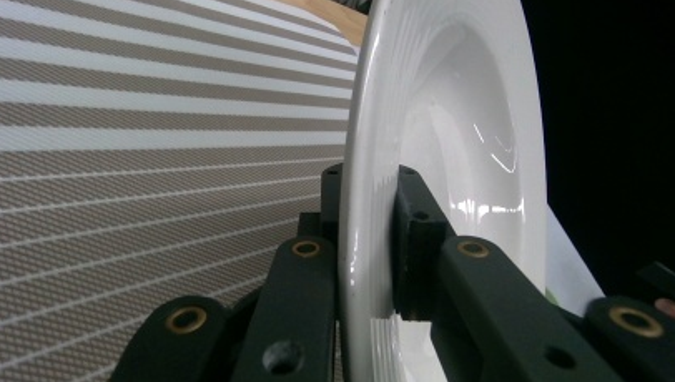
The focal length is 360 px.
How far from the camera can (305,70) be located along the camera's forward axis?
0.961 ft

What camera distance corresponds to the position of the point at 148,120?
0.570 feet

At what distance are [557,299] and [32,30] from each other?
523 millimetres

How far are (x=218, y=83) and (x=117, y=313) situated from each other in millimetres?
142

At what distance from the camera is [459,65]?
0.173m

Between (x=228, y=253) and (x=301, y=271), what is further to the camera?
(x=228, y=253)

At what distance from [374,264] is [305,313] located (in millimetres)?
23

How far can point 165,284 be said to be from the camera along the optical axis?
0.488ft

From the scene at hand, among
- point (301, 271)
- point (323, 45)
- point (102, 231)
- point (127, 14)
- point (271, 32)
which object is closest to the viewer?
point (301, 271)

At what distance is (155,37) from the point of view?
202 mm

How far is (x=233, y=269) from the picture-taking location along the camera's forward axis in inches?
6.78

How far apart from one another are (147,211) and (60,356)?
6.1 centimetres

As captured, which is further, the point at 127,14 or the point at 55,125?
the point at 127,14

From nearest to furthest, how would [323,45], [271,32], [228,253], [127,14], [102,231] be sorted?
[102,231] < [228,253] < [127,14] < [271,32] < [323,45]

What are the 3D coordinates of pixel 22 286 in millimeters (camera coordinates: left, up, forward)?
(106, -32, 119)

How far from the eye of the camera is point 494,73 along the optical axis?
7.00 inches

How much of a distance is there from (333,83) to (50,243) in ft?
0.784

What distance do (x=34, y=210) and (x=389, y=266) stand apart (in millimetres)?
132

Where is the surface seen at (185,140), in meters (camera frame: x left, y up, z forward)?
(0.078, 0.026, 0.183)

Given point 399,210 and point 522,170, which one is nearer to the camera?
point 399,210

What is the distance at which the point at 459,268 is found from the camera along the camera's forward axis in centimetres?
6.8

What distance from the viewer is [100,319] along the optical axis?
12.9 centimetres

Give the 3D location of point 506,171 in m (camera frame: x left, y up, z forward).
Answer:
(-0.088, 0.010, 0.191)
